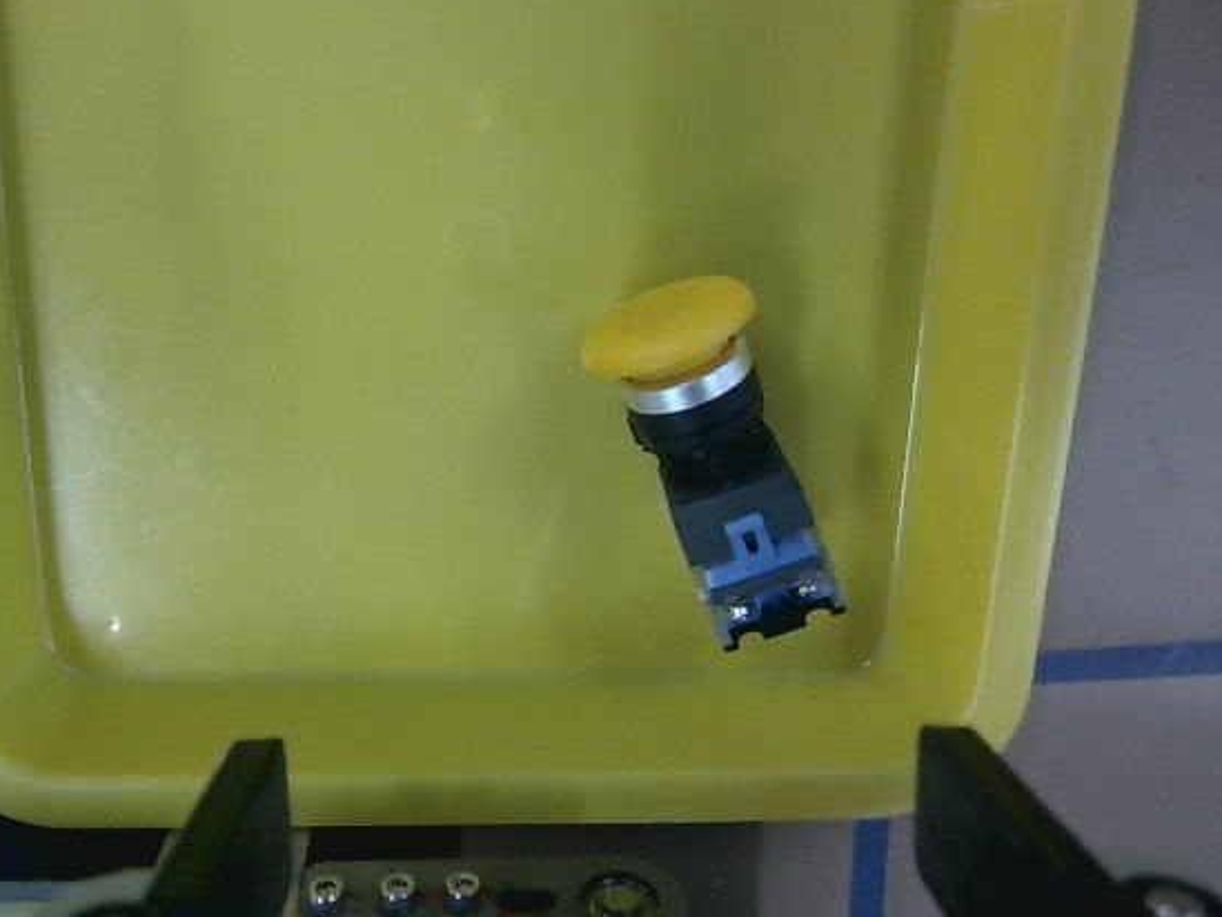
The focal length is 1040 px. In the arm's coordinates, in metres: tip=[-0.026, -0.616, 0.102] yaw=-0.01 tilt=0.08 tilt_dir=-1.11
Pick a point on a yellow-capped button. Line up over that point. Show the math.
Yellow-capped button: pixel (675, 328)
Where the gripper would land: (551, 539)
Error right in the picture ≈ 0.023 m
Error up in the picture ≈ 0.057 m
Picture right, in the arm's axes = (cos(yaw), sin(yaw)) = (cos(-0.01), sin(-0.01)) = (1.000, -0.010)
Picture up, in the arm's axes = (-sin(yaw), cos(yaw)) = (0.010, 1.000)
Move = error right · picture right + error up · picture up = 0.023 · (1.000, -0.010) + 0.057 · (0.010, 1.000) = (0.024, 0.057) m
Goal = tip + move = (-0.026, -0.616) + (0.024, 0.057) = (-0.002, -0.559) m
Distance to move = √(0.024² + 0.057²) = 0.062 m
Already lined up (within 0.02 m)? 0.062 ≥ 0.02, so no
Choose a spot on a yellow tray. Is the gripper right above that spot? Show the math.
Yellow tray: pixel (279, 154)
Where the gripper would land: (551, 539)
Error right in the picture ≈ -0.061 m
Error up in the picture ≈ 0.095 m
Picture right, in the arm's axes = (cos(yaw), sin(yaw)) = (cos(-0.01), sin(-0.01)) = (1.000, -0.010)
Picture up, in the arm's axes = (-sin(yaw), cos(yaw)) = (0.010, 1.000)
Move = error right · picture right + error up · picture up = -0.061 · (1.000, -0.010) + 0.095 · (0.010, 1.000) = (-0.060, 0.096) m
Goal = tip + move = (-0.026, -0.616) + (-0.060, 0.096) = (-0.086, -0.520) m
Distance to move = √((-0.060)² + 0.096²) = 0.113 m
Lined up (within 0.02 m)? 0.113 ≥ 0.02, so no
